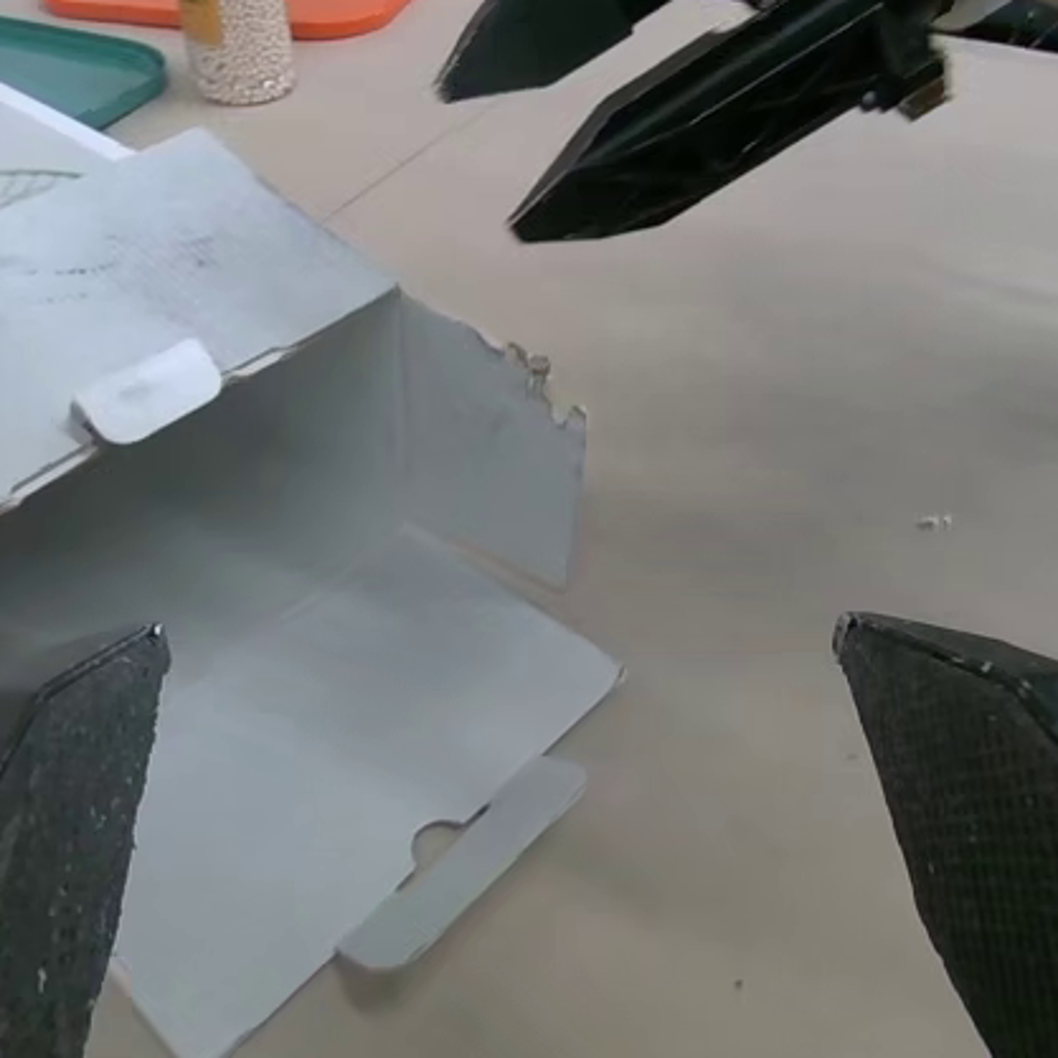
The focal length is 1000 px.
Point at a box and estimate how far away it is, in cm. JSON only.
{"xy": [128, 399], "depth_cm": 21.2}
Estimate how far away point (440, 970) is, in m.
0.212
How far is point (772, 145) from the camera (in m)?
0.197
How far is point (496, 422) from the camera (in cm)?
25.5
